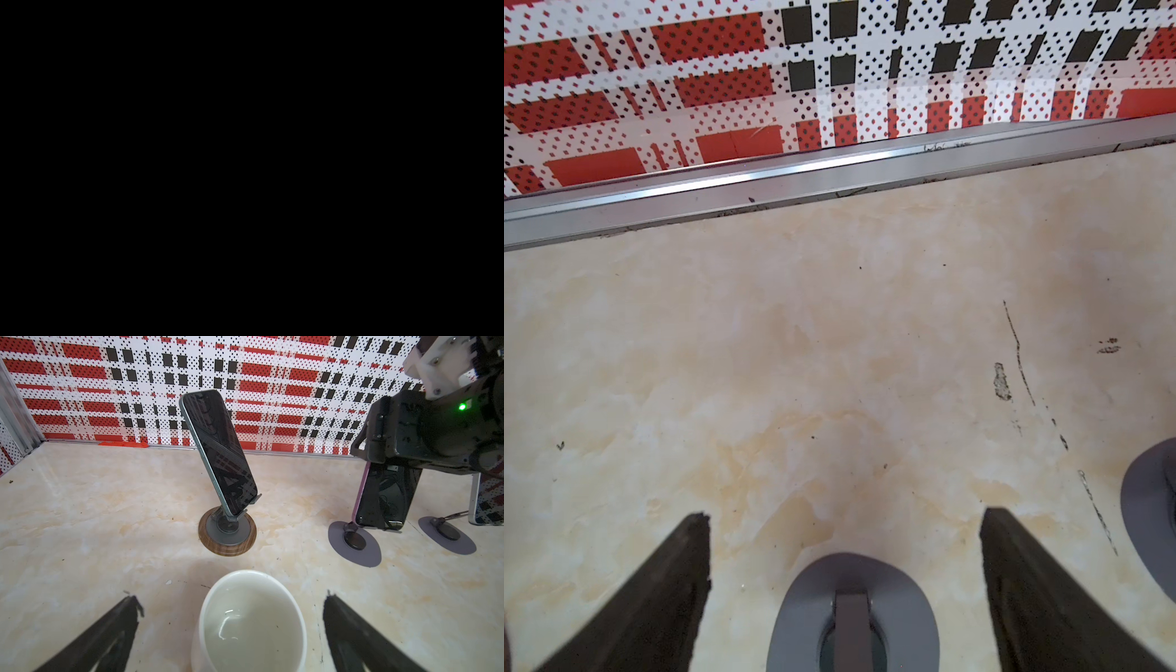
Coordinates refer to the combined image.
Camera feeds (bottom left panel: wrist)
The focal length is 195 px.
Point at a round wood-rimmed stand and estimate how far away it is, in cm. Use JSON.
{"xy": [227, 535], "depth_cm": 29.6}
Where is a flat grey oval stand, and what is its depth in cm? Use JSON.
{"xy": [353, 543], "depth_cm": 32.1}
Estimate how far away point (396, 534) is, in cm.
35.2
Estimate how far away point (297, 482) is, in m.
0.435
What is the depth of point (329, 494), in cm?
41.7
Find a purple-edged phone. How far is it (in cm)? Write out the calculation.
Pixel: (384, 496)
Opposite edges: (360, 489), (410, 503)
Size in the image = sqrt((410 - 360)**2 + (503 - 489)**2) = 52 px
True size ~ 6.9 cm
Distance = focal length * true size / size in the image = 195 * 6.9 / 52 = 25.9 cm
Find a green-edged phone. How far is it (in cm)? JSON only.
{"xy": [219, 451], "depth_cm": 24.1}
